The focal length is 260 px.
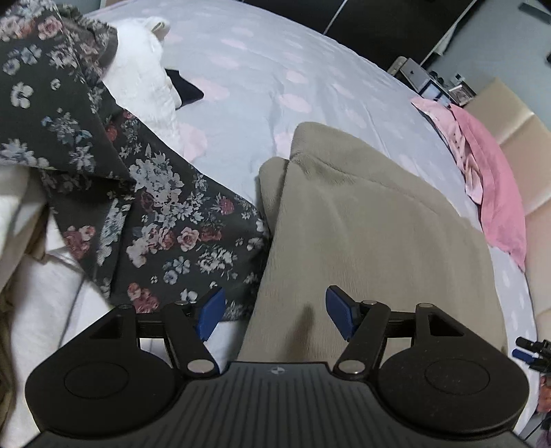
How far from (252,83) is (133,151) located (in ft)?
1.165

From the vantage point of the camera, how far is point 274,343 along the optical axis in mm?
162

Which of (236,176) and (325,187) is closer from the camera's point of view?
(325,187)

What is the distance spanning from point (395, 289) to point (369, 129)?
479mm

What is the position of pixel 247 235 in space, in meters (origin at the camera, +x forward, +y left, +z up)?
(0.251, 0.028, -0.007)

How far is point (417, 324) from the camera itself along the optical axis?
7.7 centimetres

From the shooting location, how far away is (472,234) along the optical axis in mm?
342

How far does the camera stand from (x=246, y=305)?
0.745ft

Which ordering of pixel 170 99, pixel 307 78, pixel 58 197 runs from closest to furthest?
pixel 58 197
pixel 170 99
pixel 307 78

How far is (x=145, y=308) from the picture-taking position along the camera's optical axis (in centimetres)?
17.8

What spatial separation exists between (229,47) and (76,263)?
605 mm

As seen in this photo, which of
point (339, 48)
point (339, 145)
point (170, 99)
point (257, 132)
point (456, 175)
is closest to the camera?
point (170, 99)

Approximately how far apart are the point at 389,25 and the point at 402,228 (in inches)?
91.66

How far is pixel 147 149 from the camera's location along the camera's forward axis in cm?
19.4

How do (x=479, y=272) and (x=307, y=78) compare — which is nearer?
(x=479, y=272)

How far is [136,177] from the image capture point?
0.191m

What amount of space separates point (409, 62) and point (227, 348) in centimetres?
224.2

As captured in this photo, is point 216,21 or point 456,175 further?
point 456,175

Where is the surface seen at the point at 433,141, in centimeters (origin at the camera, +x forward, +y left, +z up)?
(82.3, -61.6, 33.7)

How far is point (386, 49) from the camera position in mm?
1725

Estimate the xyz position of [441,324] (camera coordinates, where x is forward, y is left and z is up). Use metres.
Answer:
(0.076, -0.062, -0.036)

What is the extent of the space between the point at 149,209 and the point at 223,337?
0.128m

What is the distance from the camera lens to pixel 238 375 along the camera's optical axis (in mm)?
56
